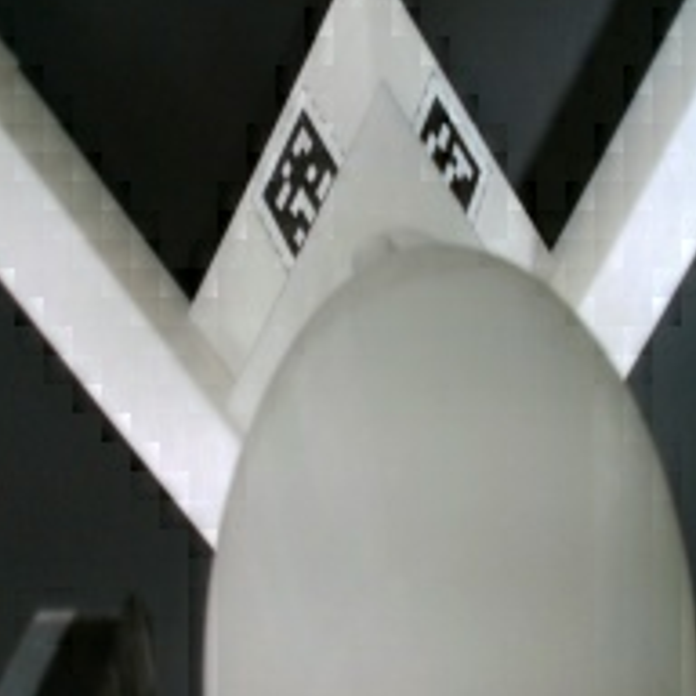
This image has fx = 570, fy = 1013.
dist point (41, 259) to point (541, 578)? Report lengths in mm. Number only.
141
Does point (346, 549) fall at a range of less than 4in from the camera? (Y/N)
Y
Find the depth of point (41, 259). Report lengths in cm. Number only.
15.8
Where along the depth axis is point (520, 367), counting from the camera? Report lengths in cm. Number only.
7.1
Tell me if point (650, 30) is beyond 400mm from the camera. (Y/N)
N
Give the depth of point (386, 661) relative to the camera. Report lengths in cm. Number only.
6.9
